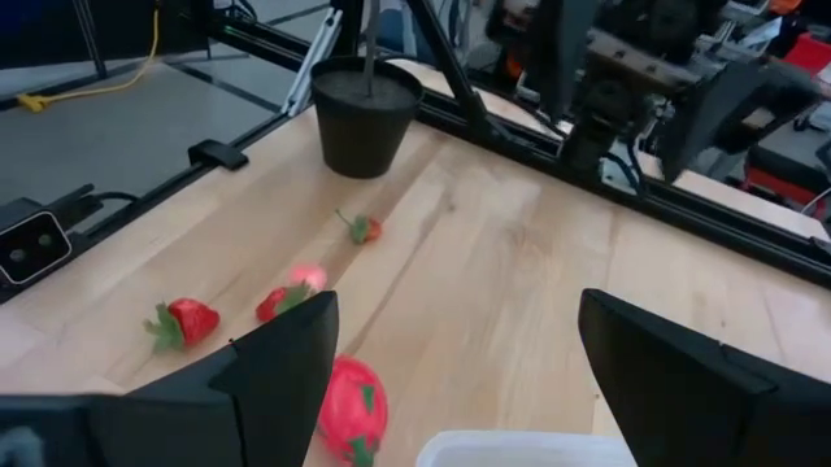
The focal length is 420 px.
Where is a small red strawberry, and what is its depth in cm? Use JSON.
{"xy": [281, 299], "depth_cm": 30.3}
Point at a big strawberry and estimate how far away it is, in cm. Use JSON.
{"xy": [353, 409], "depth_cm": 24.2}
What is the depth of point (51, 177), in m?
1.459
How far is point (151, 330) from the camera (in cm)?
27.8
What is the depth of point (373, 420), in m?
0.244
